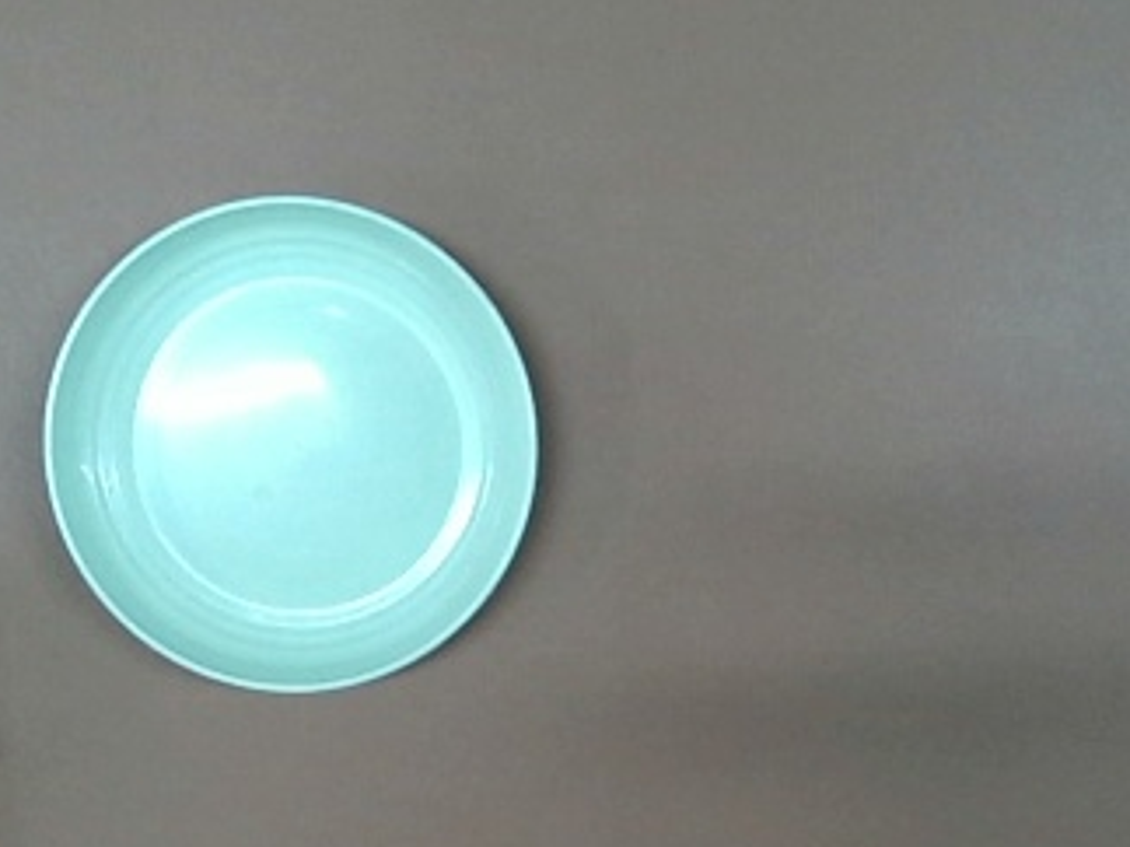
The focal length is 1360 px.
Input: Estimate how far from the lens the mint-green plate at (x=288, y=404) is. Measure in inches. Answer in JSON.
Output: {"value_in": 22.1}
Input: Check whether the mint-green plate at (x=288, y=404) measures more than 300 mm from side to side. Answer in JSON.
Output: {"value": false}
